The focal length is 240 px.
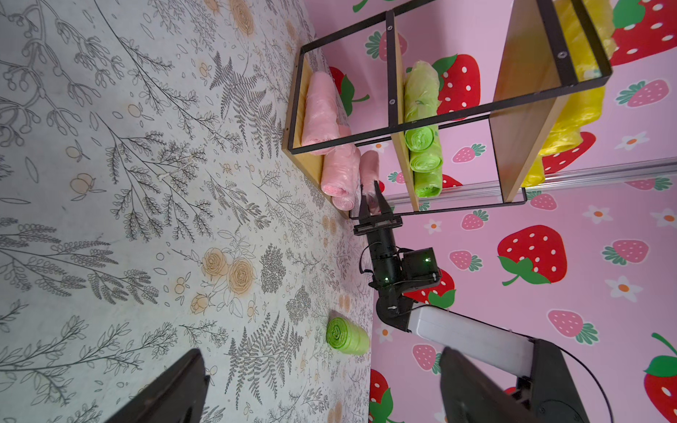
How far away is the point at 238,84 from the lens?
0.975ft

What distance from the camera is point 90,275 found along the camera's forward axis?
15.1 cm

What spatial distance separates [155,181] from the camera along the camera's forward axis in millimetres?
195

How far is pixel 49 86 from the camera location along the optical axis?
0.472ft

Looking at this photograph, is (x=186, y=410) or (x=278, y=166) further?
(x=278, y=166)

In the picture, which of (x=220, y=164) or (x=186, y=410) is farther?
(x=220, y=164)

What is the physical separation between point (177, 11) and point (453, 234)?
33.82 inches

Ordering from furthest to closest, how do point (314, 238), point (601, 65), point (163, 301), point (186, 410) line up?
point (314, 238) → point (601, 65) → point (163, 301) → point (186, 410)

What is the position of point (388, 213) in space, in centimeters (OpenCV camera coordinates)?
(10.0, 0.5, 50.3)

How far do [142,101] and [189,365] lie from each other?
0.686ft

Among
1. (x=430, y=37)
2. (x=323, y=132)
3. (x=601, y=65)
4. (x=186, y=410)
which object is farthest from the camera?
(x=430, y=37)

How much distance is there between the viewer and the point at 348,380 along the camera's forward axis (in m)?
0.525

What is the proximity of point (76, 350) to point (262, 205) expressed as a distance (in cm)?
20.6

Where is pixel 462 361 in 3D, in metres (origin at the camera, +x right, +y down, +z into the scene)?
(0.043, 0.049, 0.086)

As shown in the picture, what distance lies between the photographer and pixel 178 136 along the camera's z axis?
0.718 ft

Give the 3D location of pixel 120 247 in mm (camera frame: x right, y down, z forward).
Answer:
(-158, 24, 168)

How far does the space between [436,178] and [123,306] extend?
1.492ft

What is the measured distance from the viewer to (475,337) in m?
0.383

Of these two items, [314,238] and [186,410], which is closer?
[186,410]

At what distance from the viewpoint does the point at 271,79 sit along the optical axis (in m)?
0.364

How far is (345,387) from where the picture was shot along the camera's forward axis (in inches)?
19.92

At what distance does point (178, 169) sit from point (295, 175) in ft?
0.660

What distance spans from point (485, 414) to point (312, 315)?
0.365m
